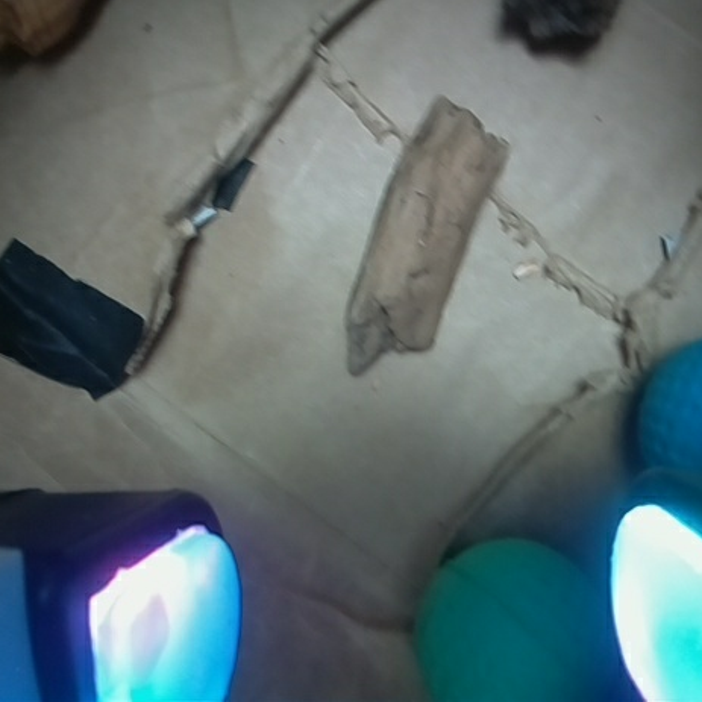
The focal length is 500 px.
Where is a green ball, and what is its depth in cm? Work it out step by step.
Pixel: (510, 626)
Edges: (417, 620), (601, 620)
Apparent size = 601 - 417 = 184 px
Actual size ≈ 3.6 cm
Distance = focal length × actual size / apparent size = 500 × 3.6 / 184 = 9.8 cm
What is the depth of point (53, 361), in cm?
12.8
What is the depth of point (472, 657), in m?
0.090
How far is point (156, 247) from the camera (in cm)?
12.6
